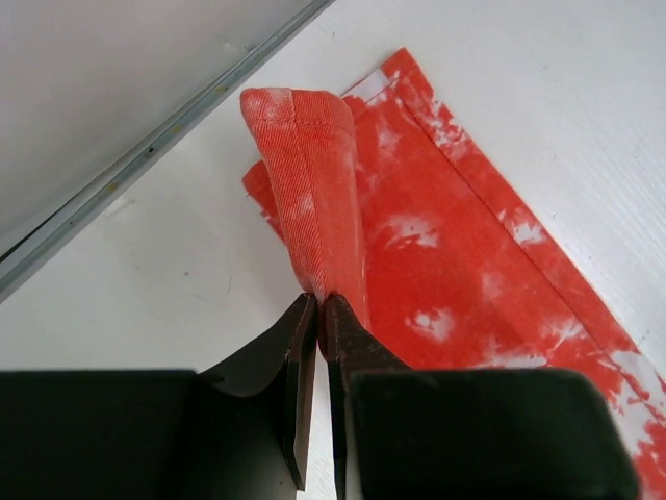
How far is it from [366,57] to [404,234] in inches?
4.71

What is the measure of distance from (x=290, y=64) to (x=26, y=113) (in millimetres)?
161

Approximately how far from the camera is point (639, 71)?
0.841 ft

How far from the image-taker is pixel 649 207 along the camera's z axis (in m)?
0.260

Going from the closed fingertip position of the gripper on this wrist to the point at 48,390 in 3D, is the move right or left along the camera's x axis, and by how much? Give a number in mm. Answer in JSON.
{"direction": "left", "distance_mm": 18}

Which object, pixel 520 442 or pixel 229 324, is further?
pixel 229 324

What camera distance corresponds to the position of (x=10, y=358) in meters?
0.298

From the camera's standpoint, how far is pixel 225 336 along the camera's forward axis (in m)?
0.285

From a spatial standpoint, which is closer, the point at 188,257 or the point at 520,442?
the point at 520,442

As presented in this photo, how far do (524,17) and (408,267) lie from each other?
178 millimetres

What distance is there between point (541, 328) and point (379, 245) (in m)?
0.119

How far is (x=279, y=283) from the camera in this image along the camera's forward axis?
0.918ft

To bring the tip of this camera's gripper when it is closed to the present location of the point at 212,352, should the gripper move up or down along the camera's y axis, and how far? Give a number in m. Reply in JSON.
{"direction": "down", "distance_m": 0.052}

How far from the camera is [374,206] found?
26.8 cm

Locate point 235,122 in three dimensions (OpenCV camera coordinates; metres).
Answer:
(-0.068, -0.091, 0.276)

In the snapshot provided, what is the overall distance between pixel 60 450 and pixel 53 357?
33.0 centimetres

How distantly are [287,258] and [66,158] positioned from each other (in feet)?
0.554

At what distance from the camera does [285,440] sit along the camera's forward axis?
7.9 centimetres

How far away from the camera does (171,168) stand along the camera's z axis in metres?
0.281

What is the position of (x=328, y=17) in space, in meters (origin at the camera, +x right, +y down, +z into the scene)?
(-0.005, -0.158, 0.268)

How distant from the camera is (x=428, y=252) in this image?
0.267 m

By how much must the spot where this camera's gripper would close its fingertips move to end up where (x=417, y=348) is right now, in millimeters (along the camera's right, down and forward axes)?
(60, 45, 122)

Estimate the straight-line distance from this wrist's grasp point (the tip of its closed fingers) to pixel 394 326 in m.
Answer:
0.134

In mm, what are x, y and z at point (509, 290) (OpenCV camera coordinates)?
(112, 22, 262)

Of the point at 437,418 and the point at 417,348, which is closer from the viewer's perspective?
the point at 437,418
